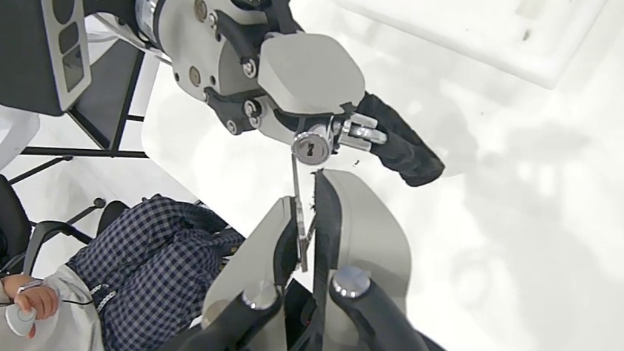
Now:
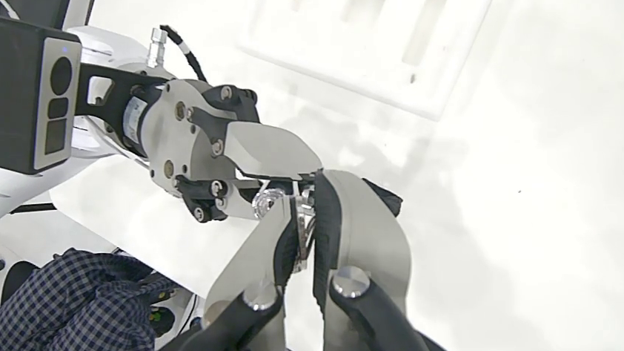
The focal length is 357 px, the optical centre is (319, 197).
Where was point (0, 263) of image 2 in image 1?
[101, 202]
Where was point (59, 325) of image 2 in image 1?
[141, 261]
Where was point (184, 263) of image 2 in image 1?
[254, 218]
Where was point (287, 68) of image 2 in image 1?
[380, 21]
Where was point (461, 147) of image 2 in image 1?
[577, 122]
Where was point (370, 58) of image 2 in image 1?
[477, 9]
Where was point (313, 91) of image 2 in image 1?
[405, 48]
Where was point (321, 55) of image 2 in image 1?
[419, 5]
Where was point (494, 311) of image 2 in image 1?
[589, 321]
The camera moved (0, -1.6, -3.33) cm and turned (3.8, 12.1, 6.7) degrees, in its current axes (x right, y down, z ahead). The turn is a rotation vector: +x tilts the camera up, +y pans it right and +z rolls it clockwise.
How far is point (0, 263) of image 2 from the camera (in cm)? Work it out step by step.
Same point in image 1: (101, 202)
Lens distortion: too large to triangulate
Depth ≈ 158.4 cm
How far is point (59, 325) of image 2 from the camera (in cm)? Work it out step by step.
Same point in image 1: (141, 261)
Lens distortion: too large to triangulate
Depth ≈ 82.5 cm
